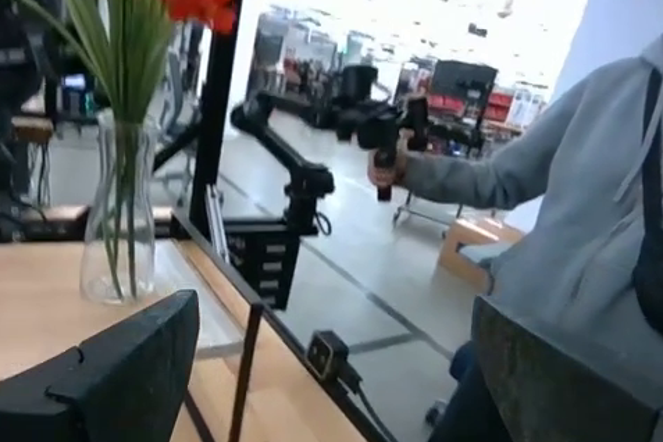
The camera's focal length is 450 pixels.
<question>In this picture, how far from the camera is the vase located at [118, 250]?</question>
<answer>It's about 35.5 cm away.</answer>
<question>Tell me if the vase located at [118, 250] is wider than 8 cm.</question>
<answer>nope</answer>
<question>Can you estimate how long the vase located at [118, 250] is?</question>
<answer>I'd guess 14.3 cm.</answer>
